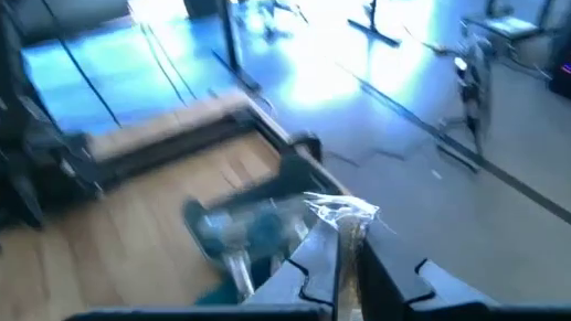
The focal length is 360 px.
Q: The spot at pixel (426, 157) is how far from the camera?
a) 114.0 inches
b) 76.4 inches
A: b
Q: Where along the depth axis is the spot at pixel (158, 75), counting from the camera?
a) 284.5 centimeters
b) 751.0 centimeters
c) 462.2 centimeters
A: a
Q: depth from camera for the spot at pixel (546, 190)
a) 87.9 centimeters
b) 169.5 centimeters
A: b
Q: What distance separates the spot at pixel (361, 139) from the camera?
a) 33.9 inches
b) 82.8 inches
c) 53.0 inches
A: b
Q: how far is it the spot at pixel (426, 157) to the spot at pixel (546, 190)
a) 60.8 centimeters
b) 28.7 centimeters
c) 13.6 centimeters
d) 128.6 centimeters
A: a
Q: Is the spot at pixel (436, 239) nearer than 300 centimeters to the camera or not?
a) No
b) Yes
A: b
